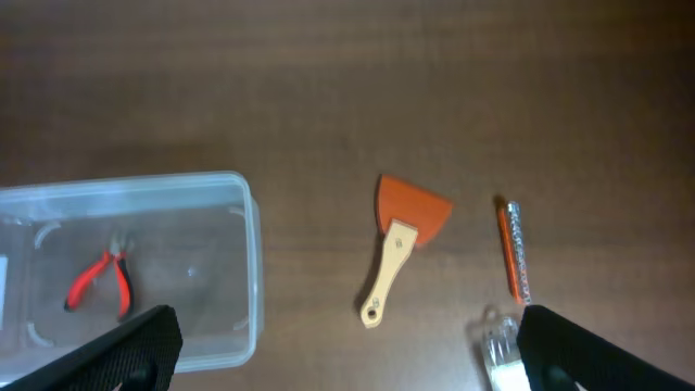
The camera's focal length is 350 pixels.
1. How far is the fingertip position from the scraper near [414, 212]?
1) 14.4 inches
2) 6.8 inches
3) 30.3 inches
1
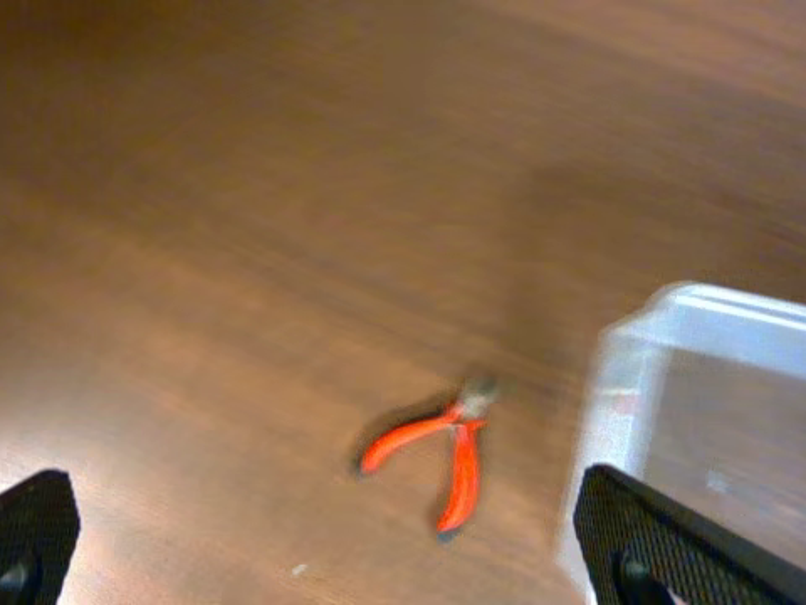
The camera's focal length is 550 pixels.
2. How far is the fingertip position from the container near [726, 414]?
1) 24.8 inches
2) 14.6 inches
2
